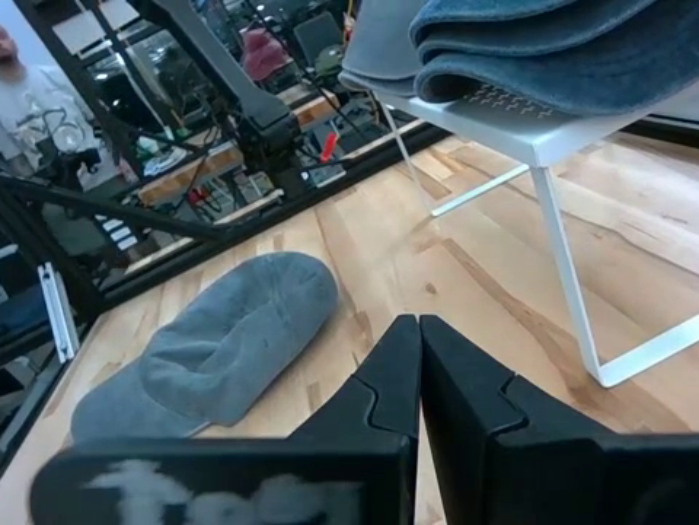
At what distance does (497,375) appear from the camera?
74 millimetres

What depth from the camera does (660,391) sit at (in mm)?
239

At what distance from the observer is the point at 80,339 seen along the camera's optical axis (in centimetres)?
73.6

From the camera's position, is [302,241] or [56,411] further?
[302,241]

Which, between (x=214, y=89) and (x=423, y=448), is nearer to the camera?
(x=423, y=448)

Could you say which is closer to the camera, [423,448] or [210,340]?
[423,448]

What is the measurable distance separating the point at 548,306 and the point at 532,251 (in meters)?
0.079

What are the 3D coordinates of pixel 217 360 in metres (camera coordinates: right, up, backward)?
(-0.104, -0.078, -0.383)

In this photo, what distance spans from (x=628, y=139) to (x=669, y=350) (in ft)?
1.034

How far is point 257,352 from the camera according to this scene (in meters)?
0.380

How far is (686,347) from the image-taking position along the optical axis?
253 millimetres

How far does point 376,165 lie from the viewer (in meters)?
0.776

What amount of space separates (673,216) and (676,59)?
21.7 centimetres

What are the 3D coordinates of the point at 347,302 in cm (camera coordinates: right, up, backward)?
(-0.1, -3.9, -47.0)

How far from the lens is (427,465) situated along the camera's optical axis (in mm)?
270

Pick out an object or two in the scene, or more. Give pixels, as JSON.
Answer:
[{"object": "person", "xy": [19, 88]}]

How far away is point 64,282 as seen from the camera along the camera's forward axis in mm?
741

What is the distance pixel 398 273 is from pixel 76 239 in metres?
0.584
